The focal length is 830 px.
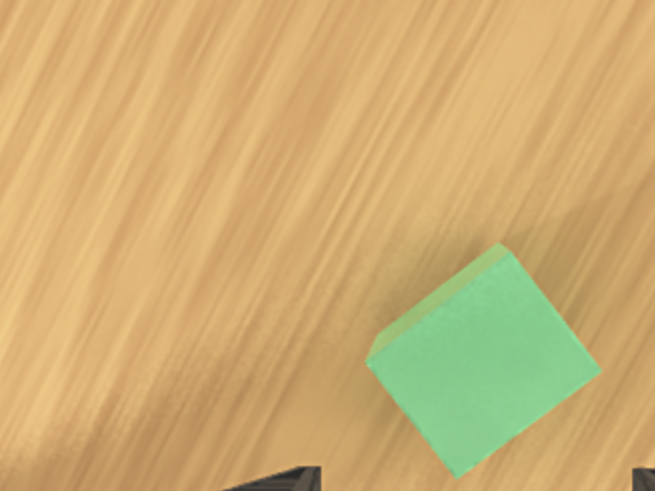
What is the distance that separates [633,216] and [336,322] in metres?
0.12

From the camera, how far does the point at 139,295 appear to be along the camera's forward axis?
0.34 m

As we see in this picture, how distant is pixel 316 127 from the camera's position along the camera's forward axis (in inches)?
12.93

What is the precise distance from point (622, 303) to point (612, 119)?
0.237ft

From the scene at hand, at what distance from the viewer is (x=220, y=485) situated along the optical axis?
13.46 inches

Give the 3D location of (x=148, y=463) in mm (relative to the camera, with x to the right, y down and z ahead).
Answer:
(-72, 88, 345)

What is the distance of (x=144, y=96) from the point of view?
337 mm

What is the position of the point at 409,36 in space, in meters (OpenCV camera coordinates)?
(0.032, -0.082, 0.321)

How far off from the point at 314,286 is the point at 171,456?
9.1cm

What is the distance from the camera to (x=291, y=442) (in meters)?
0.34

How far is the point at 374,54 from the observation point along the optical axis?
324mm

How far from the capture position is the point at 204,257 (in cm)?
33.7

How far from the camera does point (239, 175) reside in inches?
13.13
